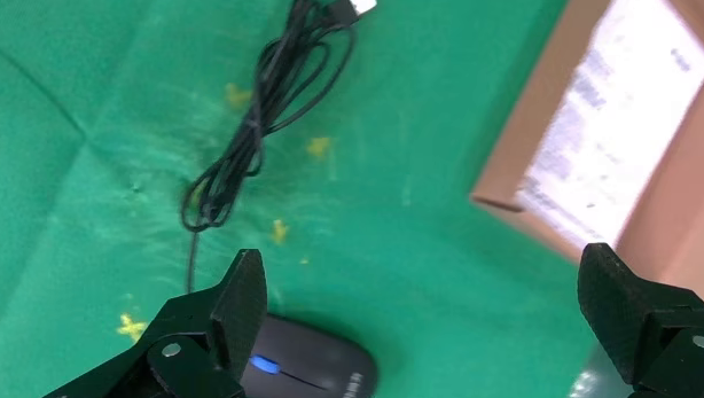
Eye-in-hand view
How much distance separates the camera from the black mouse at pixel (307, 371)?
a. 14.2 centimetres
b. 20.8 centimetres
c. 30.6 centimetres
c
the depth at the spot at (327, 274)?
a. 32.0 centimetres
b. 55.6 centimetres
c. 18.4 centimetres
a
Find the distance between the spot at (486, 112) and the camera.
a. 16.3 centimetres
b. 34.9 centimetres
b
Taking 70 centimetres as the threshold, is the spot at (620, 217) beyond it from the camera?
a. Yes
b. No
b
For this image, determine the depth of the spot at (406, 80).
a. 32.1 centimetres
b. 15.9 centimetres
a
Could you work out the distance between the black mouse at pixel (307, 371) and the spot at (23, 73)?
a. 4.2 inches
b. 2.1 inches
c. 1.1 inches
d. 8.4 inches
d
